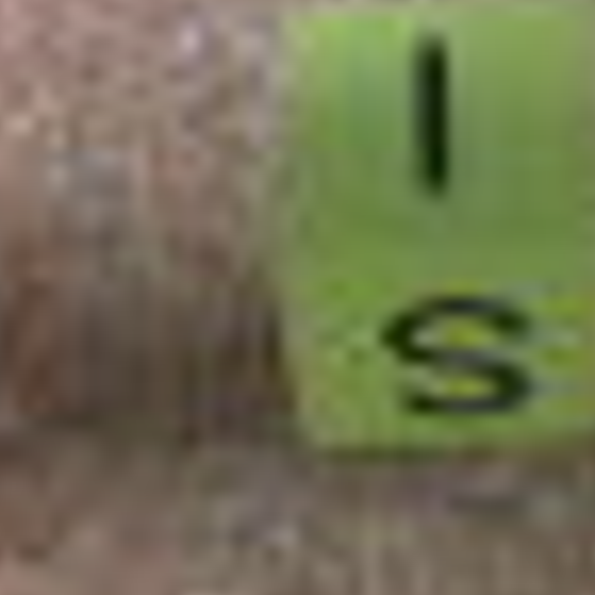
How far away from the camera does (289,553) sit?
0.186m

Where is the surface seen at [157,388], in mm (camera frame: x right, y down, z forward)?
(-16, 10, 200)

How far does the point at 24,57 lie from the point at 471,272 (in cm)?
8.9

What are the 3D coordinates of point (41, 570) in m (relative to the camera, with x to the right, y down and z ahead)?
(-0.027, 0.029, 0.188)

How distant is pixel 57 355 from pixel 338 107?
2.01 inches

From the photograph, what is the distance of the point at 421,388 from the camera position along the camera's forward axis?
182mm

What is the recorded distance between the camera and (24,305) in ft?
0.684

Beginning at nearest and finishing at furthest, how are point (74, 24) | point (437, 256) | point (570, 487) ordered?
point (437, 256) → point (570, 487) → point (74, 24)

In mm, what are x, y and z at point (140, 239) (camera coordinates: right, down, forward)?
(-19, -7, 212)

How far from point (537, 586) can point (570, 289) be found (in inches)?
1.33

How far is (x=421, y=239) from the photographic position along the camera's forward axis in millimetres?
164

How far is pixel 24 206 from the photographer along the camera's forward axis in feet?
0.712

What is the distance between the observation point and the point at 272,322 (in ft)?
0.666

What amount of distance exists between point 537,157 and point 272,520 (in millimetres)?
50

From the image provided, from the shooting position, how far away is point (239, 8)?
233 millimetres

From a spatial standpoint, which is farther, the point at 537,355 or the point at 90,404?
the point at 90,404

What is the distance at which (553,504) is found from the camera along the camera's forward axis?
18.5 cm

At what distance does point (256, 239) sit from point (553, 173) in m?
0.053

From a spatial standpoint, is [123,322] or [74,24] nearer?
[123,322]

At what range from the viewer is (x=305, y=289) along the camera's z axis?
168 mm

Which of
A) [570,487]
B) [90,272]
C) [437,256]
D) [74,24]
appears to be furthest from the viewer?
[74,24]

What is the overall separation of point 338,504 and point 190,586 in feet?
0.060

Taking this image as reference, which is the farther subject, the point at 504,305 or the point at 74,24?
the point at 74,24
